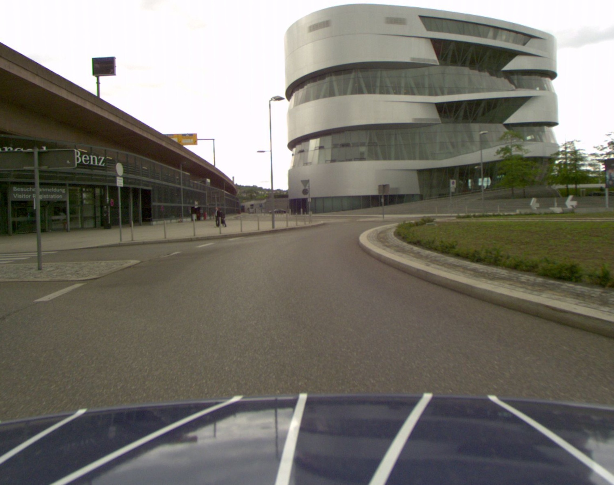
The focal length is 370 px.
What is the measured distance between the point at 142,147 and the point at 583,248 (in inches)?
1945

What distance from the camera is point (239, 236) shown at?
20032mm

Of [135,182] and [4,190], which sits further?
[135,182]

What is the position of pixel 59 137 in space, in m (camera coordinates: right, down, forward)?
(-22.39, -9.55, 32.31)

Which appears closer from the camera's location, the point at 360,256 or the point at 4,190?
the point at 360,256

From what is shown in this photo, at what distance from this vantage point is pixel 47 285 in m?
8.77

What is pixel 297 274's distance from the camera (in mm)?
8596

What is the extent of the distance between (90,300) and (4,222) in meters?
29.2

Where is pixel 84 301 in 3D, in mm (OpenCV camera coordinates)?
(-4276, 1106, 7152)

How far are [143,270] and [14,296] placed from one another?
3.13 m

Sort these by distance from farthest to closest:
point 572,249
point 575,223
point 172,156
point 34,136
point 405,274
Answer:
1. point 172,156
2. point 34,136
3. point 575,223
4. point 572,249
5. point 405,274

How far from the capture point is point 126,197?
4206 cm

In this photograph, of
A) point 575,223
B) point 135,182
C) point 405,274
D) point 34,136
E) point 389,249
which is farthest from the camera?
point 135,182

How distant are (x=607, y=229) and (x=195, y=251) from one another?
1398 centimetres

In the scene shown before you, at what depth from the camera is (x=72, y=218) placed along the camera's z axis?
36462 millimetres

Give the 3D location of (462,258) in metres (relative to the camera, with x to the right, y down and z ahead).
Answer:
(3.34, 0.33, 8.07)

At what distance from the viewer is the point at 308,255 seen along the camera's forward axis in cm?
1175

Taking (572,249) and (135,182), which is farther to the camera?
(135,182)

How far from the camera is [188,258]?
42.3 feet

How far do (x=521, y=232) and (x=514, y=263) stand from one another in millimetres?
5730

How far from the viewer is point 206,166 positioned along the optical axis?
72077 mm

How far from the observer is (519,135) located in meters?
65.8

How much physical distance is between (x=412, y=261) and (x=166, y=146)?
4680 cm
